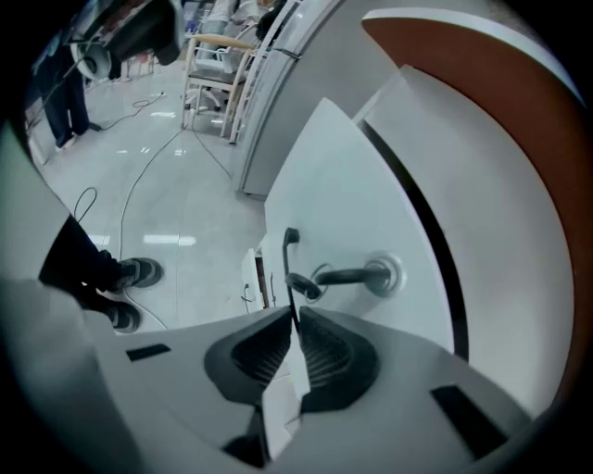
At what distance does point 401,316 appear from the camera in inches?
3.12

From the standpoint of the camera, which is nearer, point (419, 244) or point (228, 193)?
point (419, 244)

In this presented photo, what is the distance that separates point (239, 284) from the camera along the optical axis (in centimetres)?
58.2

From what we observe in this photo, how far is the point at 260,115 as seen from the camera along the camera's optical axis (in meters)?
0.39

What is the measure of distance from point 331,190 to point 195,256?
0.63 m

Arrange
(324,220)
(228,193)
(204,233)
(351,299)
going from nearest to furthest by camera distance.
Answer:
(351,299)
(324,220)
(204,233)
(228,193)

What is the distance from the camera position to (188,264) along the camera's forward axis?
0.50 m

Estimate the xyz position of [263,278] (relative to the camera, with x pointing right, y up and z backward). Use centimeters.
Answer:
(-10.1, -12.2, -39.9)

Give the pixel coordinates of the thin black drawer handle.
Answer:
(293, 236)

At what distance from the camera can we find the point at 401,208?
85 millimetres

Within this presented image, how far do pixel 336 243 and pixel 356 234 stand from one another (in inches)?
1.02

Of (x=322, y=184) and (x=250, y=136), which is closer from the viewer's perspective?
(x=322, y=184)

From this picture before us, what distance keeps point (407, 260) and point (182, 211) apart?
80.7cm

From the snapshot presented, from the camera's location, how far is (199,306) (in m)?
0.46

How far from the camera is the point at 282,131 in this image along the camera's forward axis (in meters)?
0.47

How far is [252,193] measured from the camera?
2.513 feet

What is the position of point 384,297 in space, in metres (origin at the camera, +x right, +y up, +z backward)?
(0.071, -0.049, -0.097)

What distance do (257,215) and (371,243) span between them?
28.70 inches
